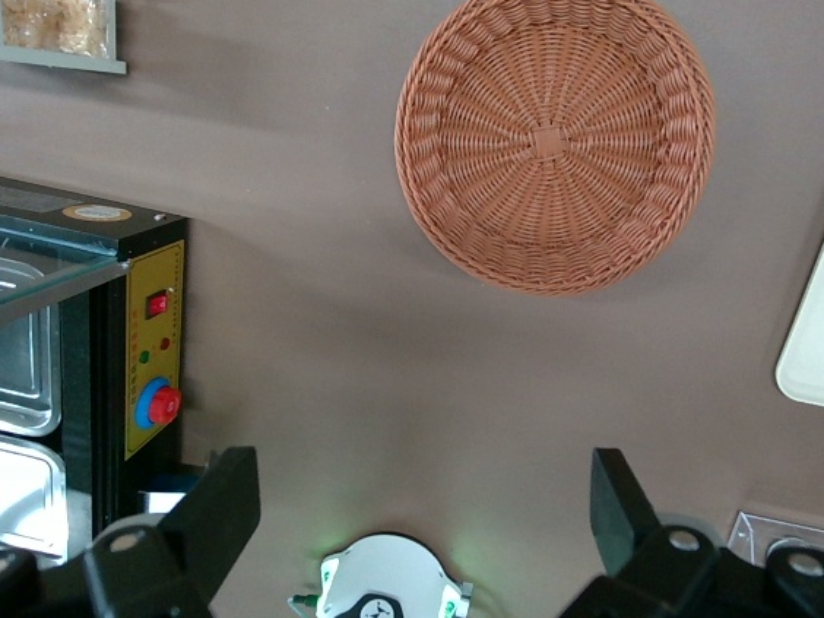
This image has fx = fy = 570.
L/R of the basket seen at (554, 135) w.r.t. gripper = right
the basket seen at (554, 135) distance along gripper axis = 0.422 meters
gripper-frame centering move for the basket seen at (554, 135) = 0.096 meters right, 0.122 meters up
